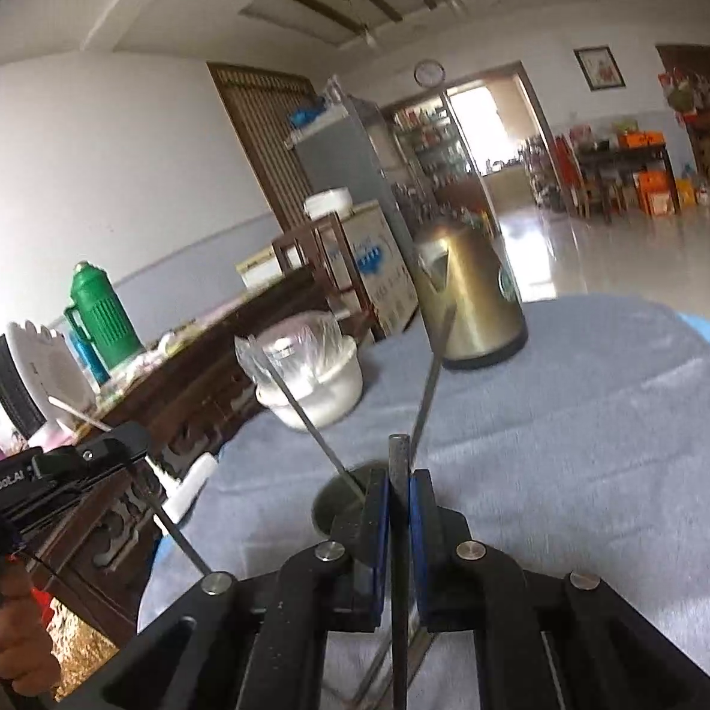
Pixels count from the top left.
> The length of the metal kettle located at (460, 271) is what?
I'd guess 22.3 cm.
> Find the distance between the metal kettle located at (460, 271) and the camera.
Roughly 49.7 cm.
